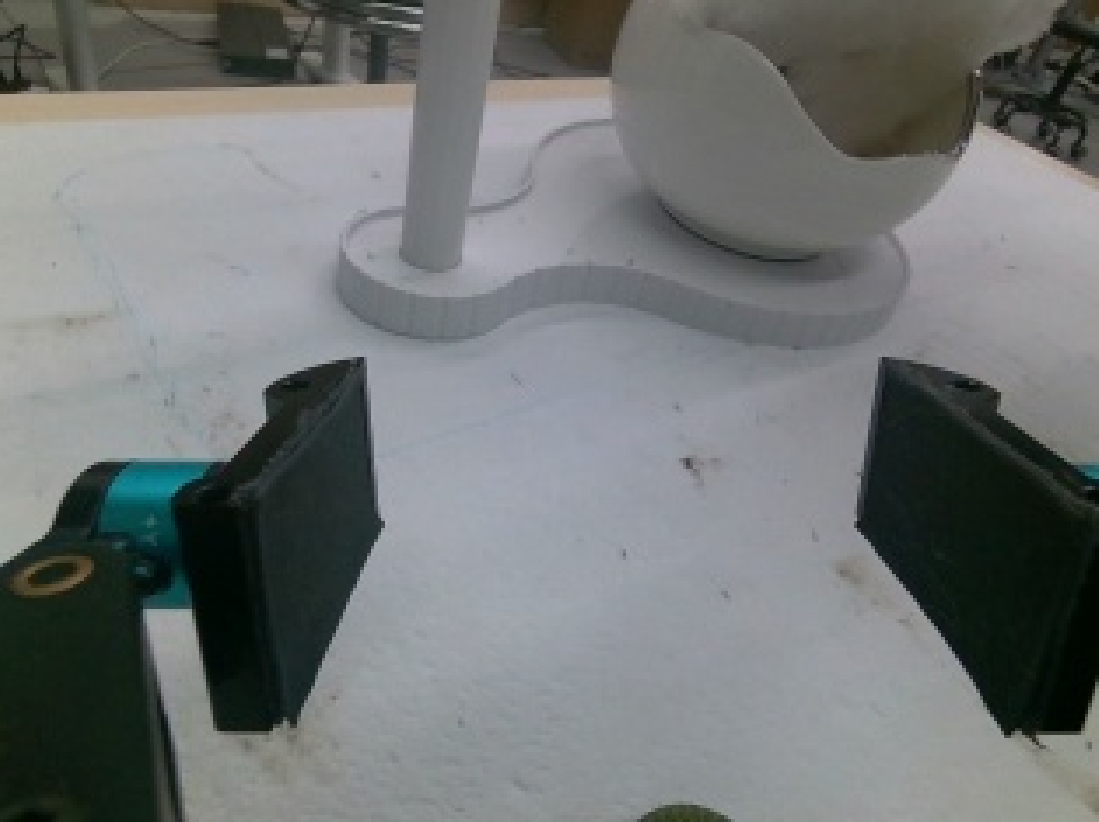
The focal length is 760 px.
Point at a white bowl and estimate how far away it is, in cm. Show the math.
Position in the image: (768, 190)
Endpoints: (615, 91), (940, 188)
Size in the image = sqrt((940 - 615)^2 + (188 - 91)^2) = 339 px
Actual size ≈ 12.1 cm
Depth = focal length * actual size / size in the image = 760 * 12.1 / 339 = 27.1 cm
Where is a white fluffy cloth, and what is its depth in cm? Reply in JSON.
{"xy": [876, 43], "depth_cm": 25.0}
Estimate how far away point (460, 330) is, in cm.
23.9
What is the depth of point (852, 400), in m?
0.264
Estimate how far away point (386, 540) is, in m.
0.178
